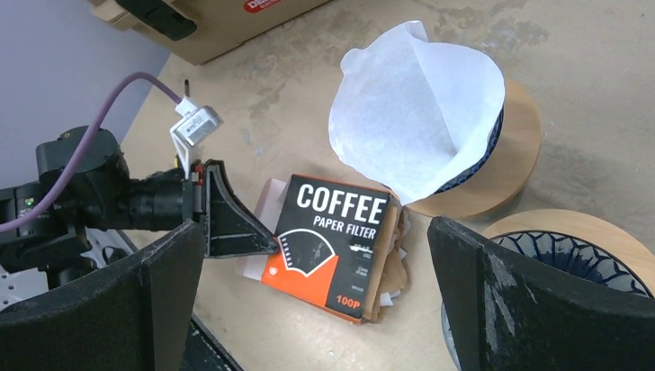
pixel [236, 2] depth (m): 0.55
sensor-to-pixel [525, 99] distance (m): 0.28
camera proximity pixel [56, 36] vs pixel [560, 34]: pixel [560, 34]
lens-to-pixel [155, 126] distance (m): 0.71
